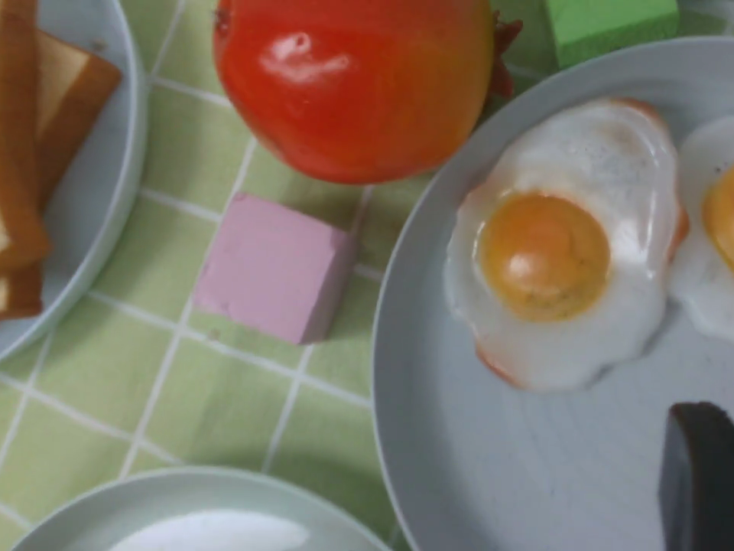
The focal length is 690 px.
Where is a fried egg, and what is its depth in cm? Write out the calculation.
Location: (569, 232)
Opposite edges: (454, 313), (676, 191)
Size in pixels = √((676 - 454)² + (313 - 191)²) = 253 px
Physical size ≈ 7.6 cm
Depth = focal length · physical size / size in pixels = 690 · 7.6 / 253 = 20.7 cm
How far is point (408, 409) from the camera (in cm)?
21.0
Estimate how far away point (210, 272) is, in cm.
20.1
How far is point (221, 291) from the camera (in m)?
0.20
